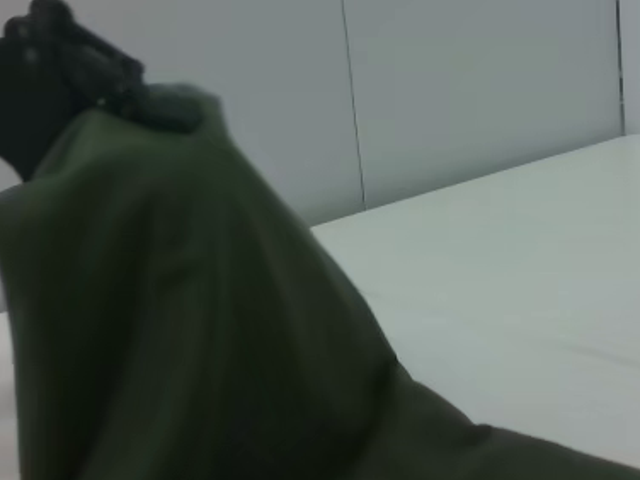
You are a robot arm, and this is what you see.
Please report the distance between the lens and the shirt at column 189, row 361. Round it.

The depth is 43 cm.

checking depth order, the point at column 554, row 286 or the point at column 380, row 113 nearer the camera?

Looks like the point at column 554, row 286.

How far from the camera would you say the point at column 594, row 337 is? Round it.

Roughly 62 cm from the viewpoint.

